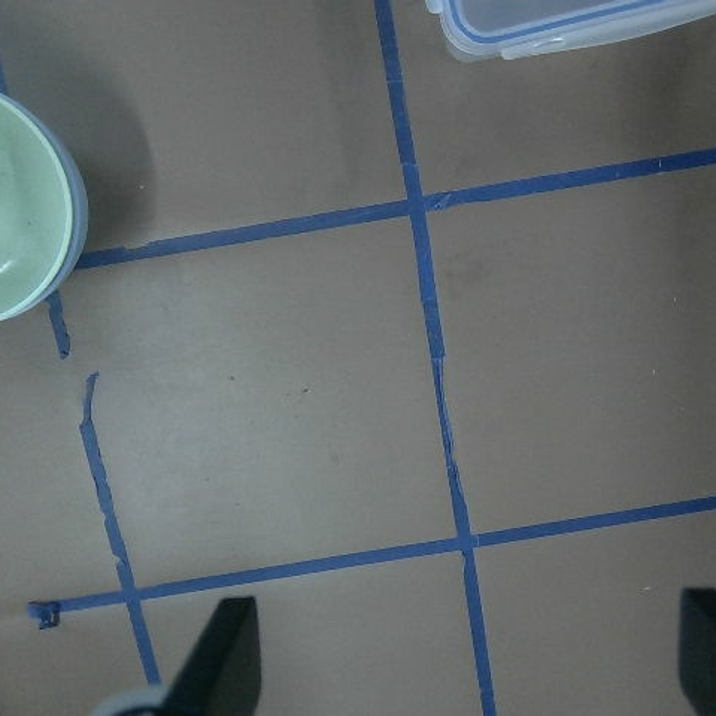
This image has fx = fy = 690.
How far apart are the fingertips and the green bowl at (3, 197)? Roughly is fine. Roughly 42 cm
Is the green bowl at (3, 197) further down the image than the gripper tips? No
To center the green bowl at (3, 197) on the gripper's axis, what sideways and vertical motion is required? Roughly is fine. 27 cm left and 13 cm up
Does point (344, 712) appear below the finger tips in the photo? Yes
